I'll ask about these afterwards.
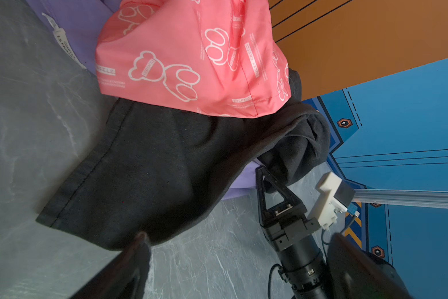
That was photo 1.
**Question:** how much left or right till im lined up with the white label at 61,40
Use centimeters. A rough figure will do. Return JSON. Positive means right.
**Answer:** {"right_cm": -19}

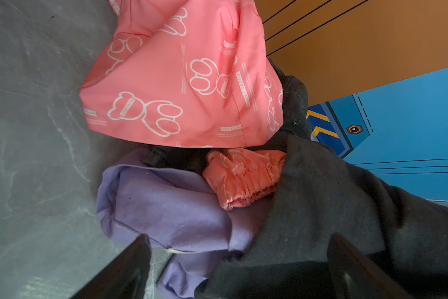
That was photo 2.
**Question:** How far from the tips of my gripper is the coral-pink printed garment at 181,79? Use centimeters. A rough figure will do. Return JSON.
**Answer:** {"result_cm": 15}

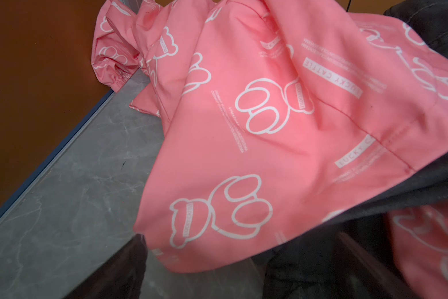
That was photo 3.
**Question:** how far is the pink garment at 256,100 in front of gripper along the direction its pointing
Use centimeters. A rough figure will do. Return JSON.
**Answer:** {"result_cm": 8}

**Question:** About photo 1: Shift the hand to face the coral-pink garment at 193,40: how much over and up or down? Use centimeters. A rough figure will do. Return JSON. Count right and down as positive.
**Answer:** {"right_cm": -4, "down_cm": -8}

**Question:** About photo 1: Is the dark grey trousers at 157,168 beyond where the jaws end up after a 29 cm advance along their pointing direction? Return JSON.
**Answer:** {"result": false}

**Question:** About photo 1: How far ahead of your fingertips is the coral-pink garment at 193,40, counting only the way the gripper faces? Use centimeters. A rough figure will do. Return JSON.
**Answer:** {"result_cm": 11}

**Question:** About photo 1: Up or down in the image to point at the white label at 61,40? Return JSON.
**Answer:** {"result": "up"}

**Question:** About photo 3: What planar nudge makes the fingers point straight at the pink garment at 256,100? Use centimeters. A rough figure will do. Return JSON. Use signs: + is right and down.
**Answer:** {"right_cm": 1, "down_cm": -5}

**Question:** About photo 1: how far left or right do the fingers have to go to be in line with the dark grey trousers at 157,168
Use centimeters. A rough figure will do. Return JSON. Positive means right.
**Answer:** {"right_cm": -10}

